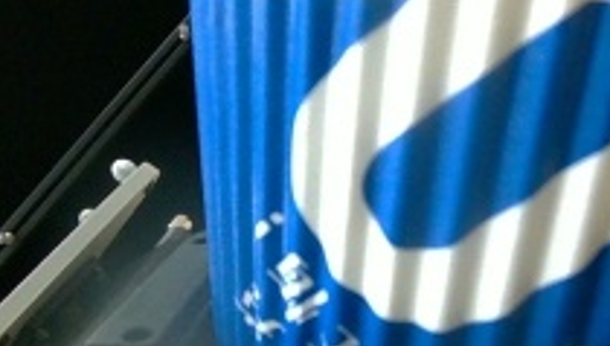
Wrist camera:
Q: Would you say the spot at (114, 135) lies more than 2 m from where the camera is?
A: No
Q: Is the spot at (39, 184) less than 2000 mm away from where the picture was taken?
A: Yes
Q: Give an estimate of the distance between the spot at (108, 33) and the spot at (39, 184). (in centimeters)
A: They're about 29.0 cm apart.
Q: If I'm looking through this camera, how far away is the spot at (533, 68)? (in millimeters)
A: Somewhere near 42 mm.
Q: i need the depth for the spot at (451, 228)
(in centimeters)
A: About 4.7 cm.
